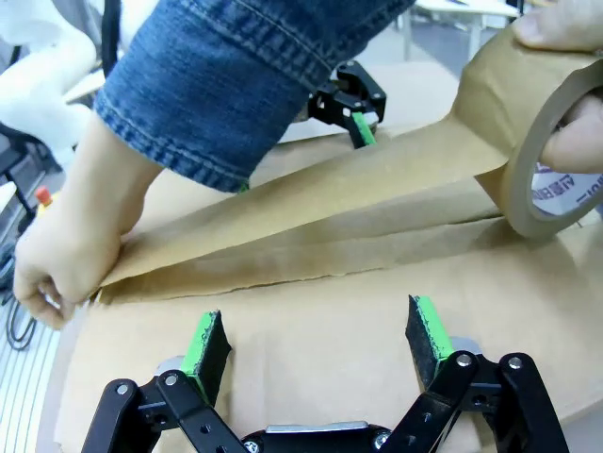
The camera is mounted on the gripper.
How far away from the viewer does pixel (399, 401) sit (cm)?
I'd estimate 12.5 centimetres.

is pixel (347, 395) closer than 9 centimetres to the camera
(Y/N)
N

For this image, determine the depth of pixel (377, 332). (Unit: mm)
Somewhere near 155 millimetres.

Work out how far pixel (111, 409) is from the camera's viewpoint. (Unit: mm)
Maybe 79 millimetres.

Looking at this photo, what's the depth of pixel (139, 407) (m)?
Estimated at 0.088 metres.

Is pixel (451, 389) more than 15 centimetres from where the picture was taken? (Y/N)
N

